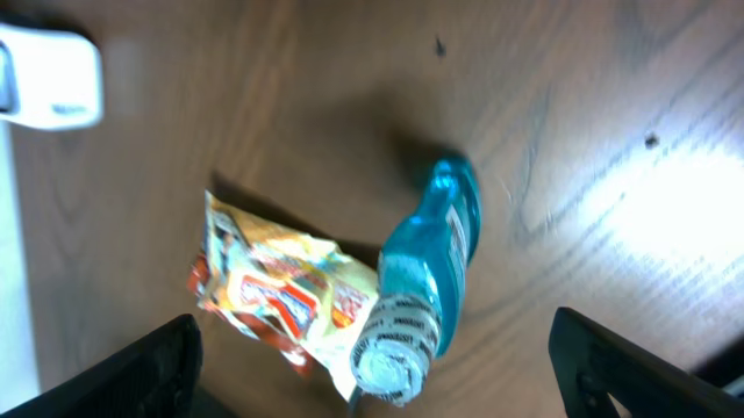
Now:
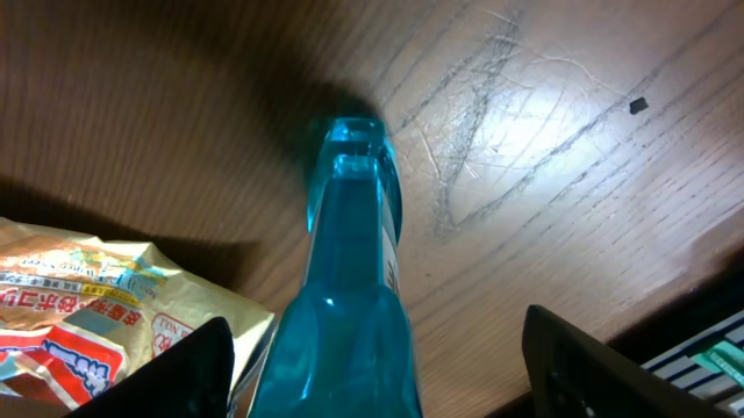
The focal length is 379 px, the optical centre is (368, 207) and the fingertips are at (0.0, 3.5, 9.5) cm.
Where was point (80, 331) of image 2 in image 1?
[298, 287]
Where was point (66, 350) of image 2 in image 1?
[291, 296]
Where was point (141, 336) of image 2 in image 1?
[327, 293]
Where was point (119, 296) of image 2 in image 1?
[317, 272]
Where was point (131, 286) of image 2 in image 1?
[324, 266]
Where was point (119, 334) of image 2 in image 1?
[316, 292]
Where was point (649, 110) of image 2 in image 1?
[662, 146]
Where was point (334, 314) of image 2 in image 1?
[420, 224]
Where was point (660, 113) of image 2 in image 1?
[673, 147]
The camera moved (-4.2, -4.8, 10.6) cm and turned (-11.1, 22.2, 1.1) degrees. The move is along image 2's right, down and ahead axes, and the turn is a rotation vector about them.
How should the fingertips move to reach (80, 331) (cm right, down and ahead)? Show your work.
Match in image 1: (298, 287)
Lens distortion: small
Without the rotation = (298, 287) rotated by (11.1, -22.2, -1.1) degrees = (130, 221)
Shift in y = 221 - 331 = -110 px
Pixels from centre = 221 - 207 = 14 px
Depth = (focal length * move down - pixels from centre * move ahead) / shift = (379 * (-4.8) - 14 * 10.6) / (-110) = (-1819.2 - 148.4) / (-110) = -1967.6 / (-110) = 17.9 cm
Right of the camera: about -13.8 cm
Down from the camera: about 6.0 cm
Offset = (right, down, depth) - fingertips = (-13.8, 6.0, 17.9) - (0.0, 3.5, 9.5) = (-13.8, 2.5, 8.4) cm
Between the fingers? no
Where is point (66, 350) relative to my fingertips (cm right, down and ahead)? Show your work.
Match in image 1: (291, 296)
Lens distortion: small
Without the rotation = (291, 296) rotated by (11.1, -22.2, -1.1) degrees = (122, 232)
Shift in y = 232 - 350 = -118 px
Pixels from centre = 232 - 207 = 25 px
Depth = (focal length * move down - pixels from centre * move ahead) / shift = (379 * (-4.8) - 25 * 10.6) / (-118) = (-1819.2 - 265) / (-118) = -2084.2 / (-118) = 17.7 cm
Right of the camera: about -14.3 cm
Down from the camera: about 6.8 cm
Offset = (right, down, depth) - fingertips = (-14.3, 6.8, 17.7) - (0.0, 3.5, 9.5) = (-14.3, 3.3, 8.2) cm
Between the fingers? no
